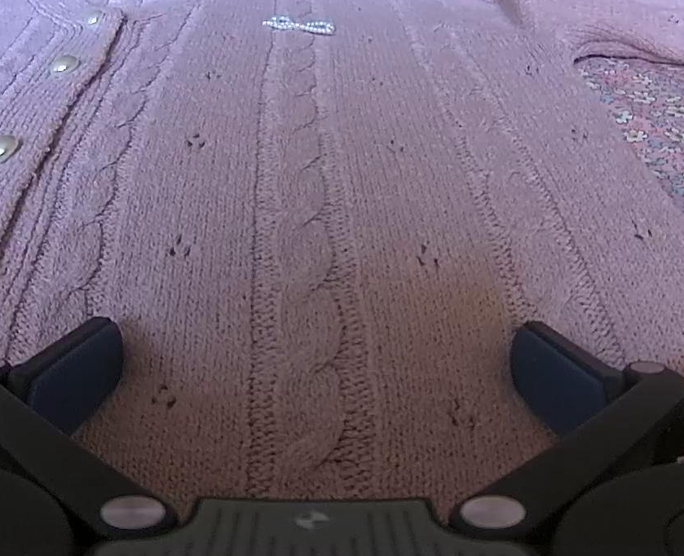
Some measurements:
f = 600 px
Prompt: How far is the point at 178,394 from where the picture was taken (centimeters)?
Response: That's 12.5 cm.

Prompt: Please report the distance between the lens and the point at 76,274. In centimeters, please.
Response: Depth: 14.7 cm.

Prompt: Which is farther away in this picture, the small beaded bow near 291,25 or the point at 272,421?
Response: That's the small beaded bow near 291,25.

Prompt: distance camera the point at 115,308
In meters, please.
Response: Close to 0.141 m.

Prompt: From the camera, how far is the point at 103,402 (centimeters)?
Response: Roughly 11.3 cm.

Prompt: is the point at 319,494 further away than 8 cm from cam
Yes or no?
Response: Yes

